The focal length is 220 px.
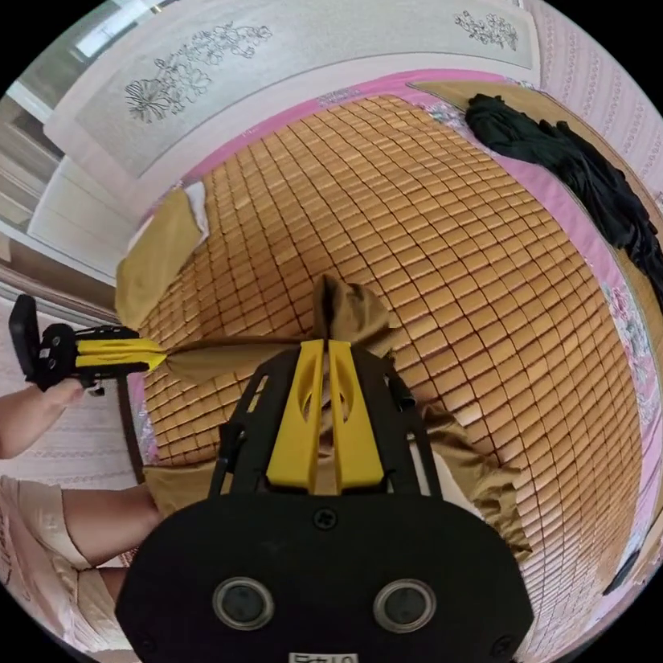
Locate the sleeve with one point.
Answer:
(222, 349)

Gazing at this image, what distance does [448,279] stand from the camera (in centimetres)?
26.2

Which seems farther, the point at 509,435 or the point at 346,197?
the point at 346,197

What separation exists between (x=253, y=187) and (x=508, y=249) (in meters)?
0.479

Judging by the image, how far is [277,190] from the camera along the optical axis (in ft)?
1.249

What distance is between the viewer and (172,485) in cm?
29.6

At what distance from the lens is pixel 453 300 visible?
255mm

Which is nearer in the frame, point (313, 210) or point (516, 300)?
point (516, 300)

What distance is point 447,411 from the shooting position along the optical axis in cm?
22.8

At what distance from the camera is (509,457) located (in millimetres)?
193

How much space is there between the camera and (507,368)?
0.218m

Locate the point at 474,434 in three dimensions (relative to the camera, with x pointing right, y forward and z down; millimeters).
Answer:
(167, 212, 116)

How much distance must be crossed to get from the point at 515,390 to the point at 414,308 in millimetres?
163

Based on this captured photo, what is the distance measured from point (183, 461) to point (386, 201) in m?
0.558

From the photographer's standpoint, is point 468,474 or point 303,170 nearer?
point 468,474

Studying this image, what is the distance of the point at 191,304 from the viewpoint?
370mm

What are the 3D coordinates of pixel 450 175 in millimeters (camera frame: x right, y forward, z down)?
(201, 298, -264)

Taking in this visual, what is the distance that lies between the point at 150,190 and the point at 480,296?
0.854 metres
